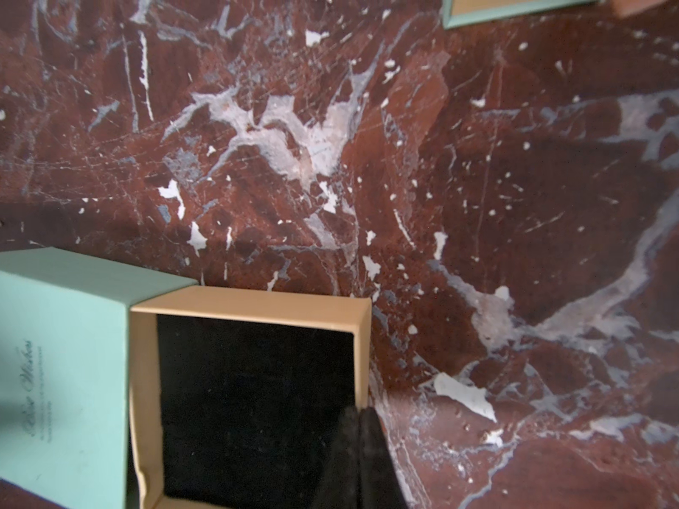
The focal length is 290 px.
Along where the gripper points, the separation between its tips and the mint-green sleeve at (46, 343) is 0.9 in.
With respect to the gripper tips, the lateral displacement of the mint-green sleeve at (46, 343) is 4.9 in to the left.
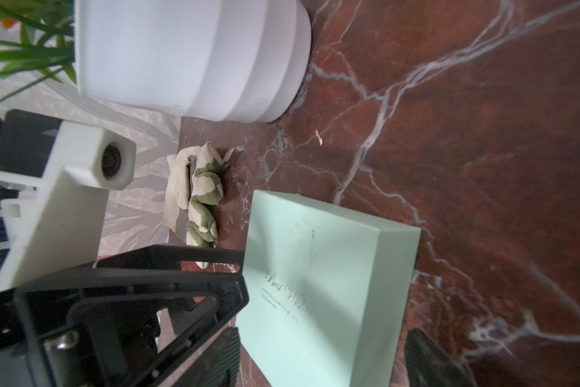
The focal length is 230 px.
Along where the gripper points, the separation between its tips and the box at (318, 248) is 0.8 in.
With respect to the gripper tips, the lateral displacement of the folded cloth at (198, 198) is 6.3 in to the left.
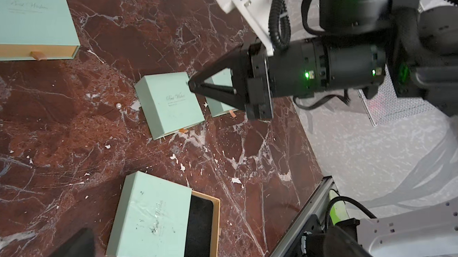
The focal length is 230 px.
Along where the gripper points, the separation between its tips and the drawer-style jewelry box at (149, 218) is 5.4 in.
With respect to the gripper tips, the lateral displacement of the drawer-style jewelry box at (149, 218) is 2.9 in to the left.
